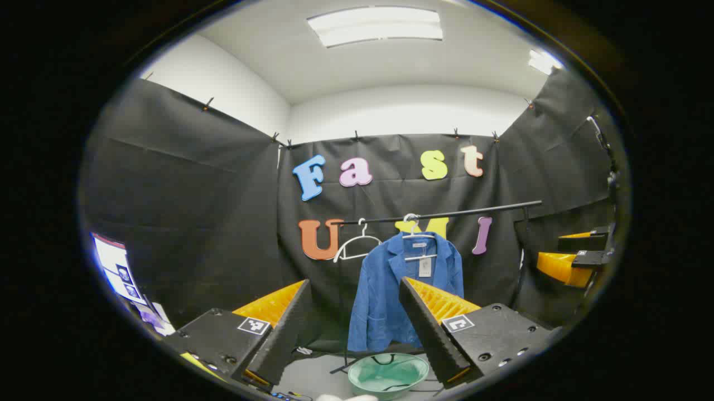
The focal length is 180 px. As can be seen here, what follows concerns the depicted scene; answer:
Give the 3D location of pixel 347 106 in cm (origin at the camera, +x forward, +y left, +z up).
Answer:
(167.6, 8.9, 122.8)

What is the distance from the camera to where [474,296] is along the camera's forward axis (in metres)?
0.824

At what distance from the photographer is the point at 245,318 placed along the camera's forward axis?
0.071 meters

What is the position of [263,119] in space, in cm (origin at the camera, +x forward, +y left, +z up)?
(144.3, 94.1, 99.5)

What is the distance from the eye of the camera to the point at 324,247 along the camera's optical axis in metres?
1.031

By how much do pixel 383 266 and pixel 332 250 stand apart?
20.80 inches

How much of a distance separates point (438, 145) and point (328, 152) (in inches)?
29.70

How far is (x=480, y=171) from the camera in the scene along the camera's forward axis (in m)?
0.939

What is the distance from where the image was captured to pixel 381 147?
1.119m

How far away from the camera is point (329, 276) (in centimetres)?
99.3

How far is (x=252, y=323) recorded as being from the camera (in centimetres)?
6.7

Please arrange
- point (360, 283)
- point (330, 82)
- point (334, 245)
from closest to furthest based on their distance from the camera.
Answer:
point (360, 283)
point (334, 245)
point (330, 82)

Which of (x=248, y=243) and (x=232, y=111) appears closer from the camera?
(x=248, y=243)

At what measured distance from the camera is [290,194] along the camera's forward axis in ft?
3.624

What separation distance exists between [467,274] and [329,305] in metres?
0.889

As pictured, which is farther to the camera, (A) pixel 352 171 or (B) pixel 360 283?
(A) pixel 352 171

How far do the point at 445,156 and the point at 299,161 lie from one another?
99.6 cm

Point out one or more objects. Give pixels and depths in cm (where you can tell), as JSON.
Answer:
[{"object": "pale green laundry hamper", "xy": [388, 376]}, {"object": "blue jacket", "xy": [382, 293], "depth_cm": 52.5}, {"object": "black rail", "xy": [453, 214], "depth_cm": 49.3}, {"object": "bare white hanger", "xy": [357, 245]}]
